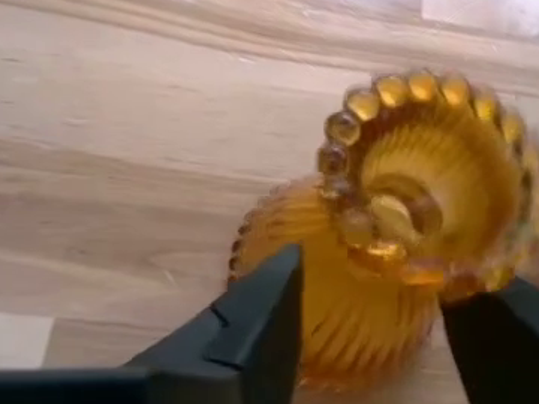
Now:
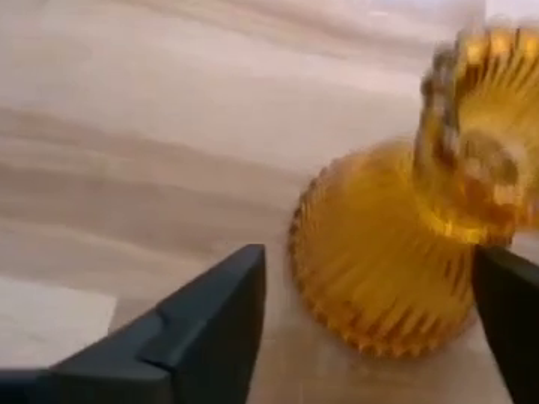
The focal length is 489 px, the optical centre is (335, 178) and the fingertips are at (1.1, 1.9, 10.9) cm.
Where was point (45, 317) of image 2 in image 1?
out of view
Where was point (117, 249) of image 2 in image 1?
[54, 269]
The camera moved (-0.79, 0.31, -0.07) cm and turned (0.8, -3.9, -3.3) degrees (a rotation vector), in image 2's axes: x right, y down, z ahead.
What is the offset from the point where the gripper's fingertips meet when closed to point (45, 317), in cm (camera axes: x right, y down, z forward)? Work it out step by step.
Same point in image 1: out of view, so can't triangulate
Depth ≈ 13.9 cm
Right of the camera = (x − centre x) × depth / focal length = (45 − 335) × 13.9 / 489 = -8.2 cm
Down from the camera = (y − centre y) × depth / focal length = (317 − 178) × 13.9 / 489 = 4.0 cm
Offset = (right, down, depth) − fingertips = (-8.2, 4.0, 13.9) − (1.1, 1.9, 10.9) = (-9.3, 2.1, 3.0) cm
Is that point where the fingertips would close? no
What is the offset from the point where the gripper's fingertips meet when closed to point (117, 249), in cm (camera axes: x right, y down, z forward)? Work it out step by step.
Same point in image 1: (54, 269)
Lens distortion: small
Corrected for the turn = (54, 269) rotated by (-0.8, 3.9, 3.3) degrees = (91, 258)
Parallax in x = 91 − 117 = -26 px
Pixels from centre = 91 − 335 = -244 px
Depth = (focal length × move right − pixels from centre × move ahead) / parallax = (489 × (-0.79) − (-244) × (-0.07)) / (-26) = (-386.31 − 17.08) / (-26) = -403.39 / (-26) = 15.5 cm
Right of the camera = (x − centre x) × depth / focal length = (117 − 335) × 15.5 / 489 = -6.9 cm
Down from the camera = (y − centre y) × depth / focal length = (249 − 178) × 15.5 / 489 = 2.3 cm
Offset = (right, down, depth) − fingertips = (-6.9, 2.3, 15.5) − (1.1, 1.9, 10.9) = (-8.0, 0.4, 4.6) cm
Is that point where the fingertips would close? no
